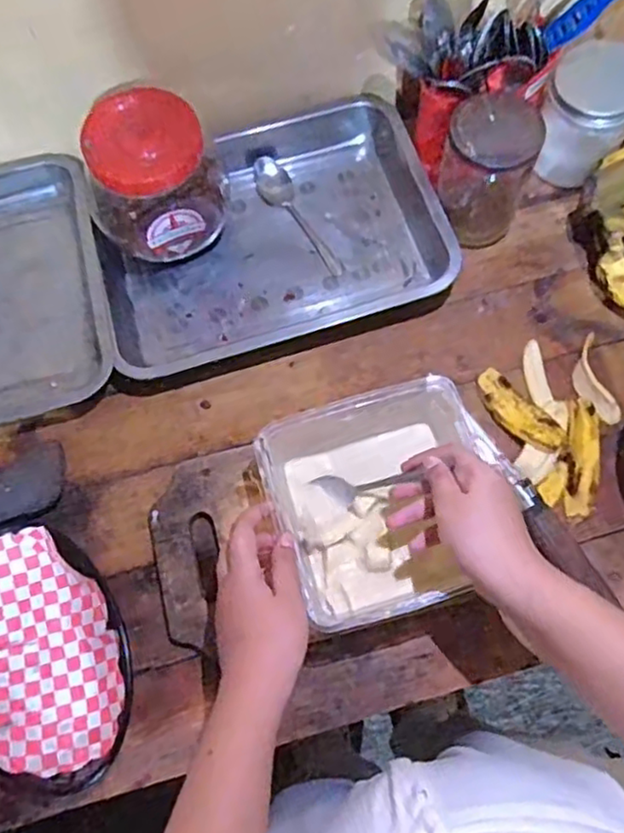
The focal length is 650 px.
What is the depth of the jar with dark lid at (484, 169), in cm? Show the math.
Endpoints: (520, 96), (460, 246)
Physical span ≈ 15.4 cm
Span in pixels = √((520 - 460)² + (246 - 96)²) = 162 px
Depth = focal length × physical span / span in pixels = 650 × 15.4 / 162 = 61.8 cm
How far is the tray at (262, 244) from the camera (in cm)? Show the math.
Endpoints: (105, 289), (434, 190)
Physical span ≈ 35.2 cm
Span in pixels = √((434 - 105)² + (289 - 190)²) = 344 px
Depth = focal length × physical span / span in pixels = 650 × 35.2 / 344 = 66.5 cm
